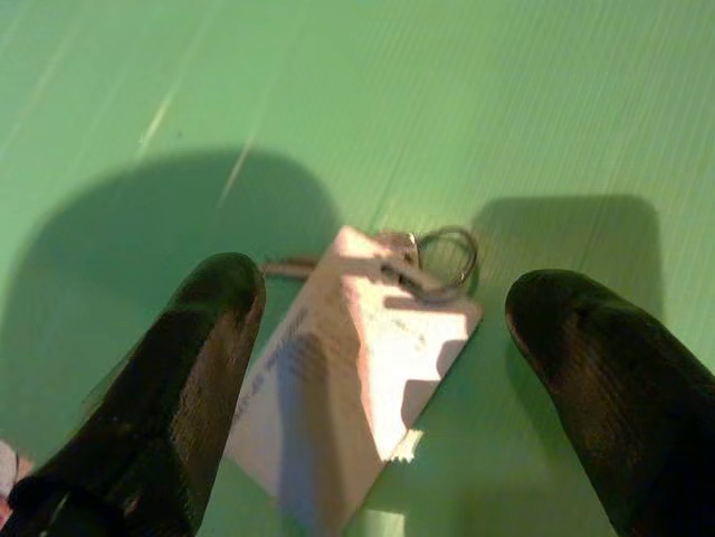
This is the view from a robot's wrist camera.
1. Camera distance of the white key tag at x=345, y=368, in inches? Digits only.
4.6
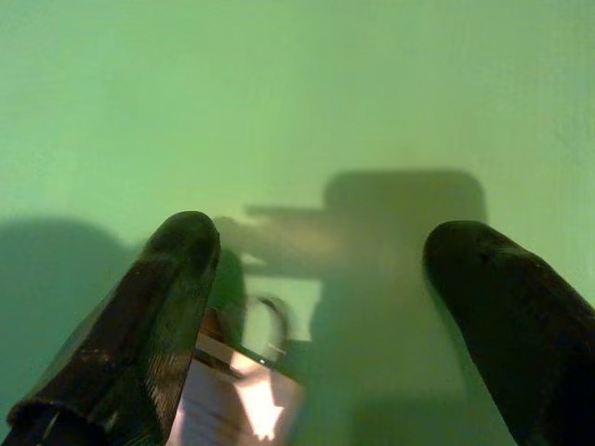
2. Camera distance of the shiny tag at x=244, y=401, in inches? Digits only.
3.7
